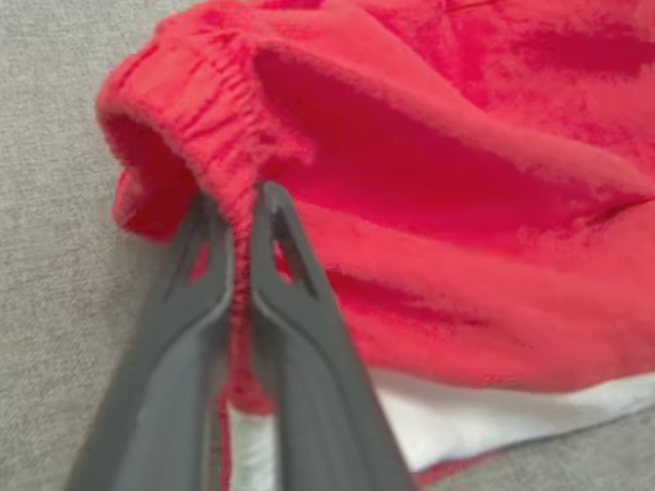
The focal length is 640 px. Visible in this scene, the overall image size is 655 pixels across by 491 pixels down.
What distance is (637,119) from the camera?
9.59 inches

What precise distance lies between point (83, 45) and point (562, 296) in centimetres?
16.0

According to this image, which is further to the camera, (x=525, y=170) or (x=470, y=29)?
(x=470, y=29)

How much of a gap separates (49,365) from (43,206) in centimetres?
4.3

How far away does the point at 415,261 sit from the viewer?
160 mm

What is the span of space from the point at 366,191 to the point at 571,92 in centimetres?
11.2

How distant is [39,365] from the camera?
5.10 inches

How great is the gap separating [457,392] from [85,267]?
9.4cm

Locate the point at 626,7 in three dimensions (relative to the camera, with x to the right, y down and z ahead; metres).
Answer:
(0.104, -0.084, 0.231)

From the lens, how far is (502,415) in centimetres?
16.9

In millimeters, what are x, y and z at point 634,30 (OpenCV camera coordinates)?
(108, -76, 235)

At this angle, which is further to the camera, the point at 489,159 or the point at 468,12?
the point at 468,12

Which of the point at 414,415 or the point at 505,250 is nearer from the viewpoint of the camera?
the point at 414,415

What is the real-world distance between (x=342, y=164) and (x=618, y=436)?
103 mm

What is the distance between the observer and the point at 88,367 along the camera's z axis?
13.3 centimetres

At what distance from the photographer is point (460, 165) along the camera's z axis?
0.548ft

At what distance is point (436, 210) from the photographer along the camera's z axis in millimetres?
173

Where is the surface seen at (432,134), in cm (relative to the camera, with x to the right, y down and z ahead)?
(2.5, -2.7, 15.6)

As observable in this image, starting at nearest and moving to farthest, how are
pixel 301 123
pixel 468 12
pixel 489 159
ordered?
pixel 301 123, pixel 489 159, pixel 468 12

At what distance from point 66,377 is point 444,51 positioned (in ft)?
0.51

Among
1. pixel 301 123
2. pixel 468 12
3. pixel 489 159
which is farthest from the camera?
pixel 468 12

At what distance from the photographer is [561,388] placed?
6.82 inches

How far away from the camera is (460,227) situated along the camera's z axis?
18.0 cm
